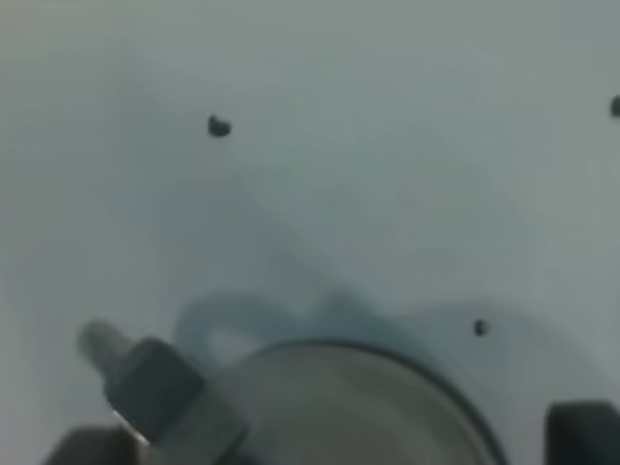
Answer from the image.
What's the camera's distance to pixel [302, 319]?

roughly 35.0 cm

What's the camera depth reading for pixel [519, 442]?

roughly 33.8 cm

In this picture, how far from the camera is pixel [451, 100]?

roughly 36.1 cm

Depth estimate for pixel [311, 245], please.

roughly 35.4 cm

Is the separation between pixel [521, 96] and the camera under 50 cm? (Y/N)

Y

